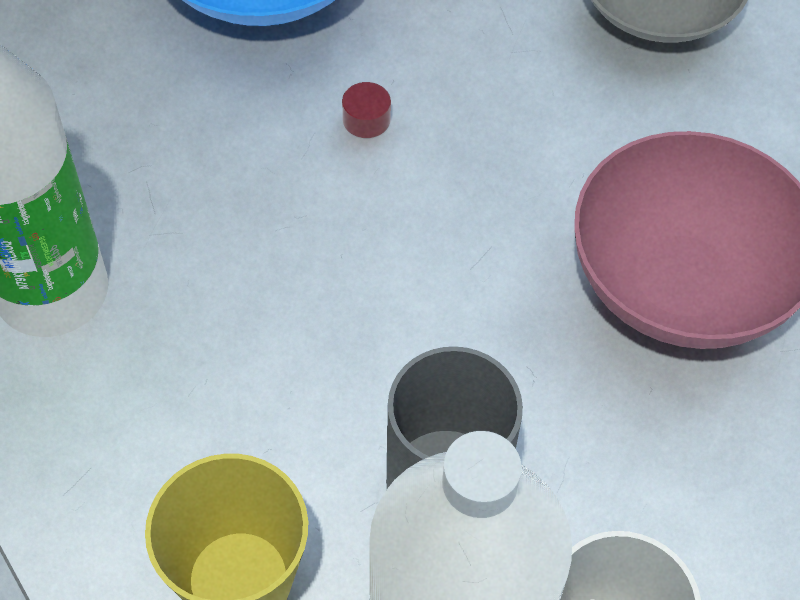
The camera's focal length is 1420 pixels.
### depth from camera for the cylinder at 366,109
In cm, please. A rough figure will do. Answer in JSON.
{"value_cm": 101}

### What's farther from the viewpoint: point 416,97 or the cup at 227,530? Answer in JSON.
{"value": "point 416,97"}

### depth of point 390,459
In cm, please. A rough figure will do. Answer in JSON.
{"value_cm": 82}

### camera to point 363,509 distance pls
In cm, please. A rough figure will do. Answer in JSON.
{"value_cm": 87}

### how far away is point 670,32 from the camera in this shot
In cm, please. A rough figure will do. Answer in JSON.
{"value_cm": 107}

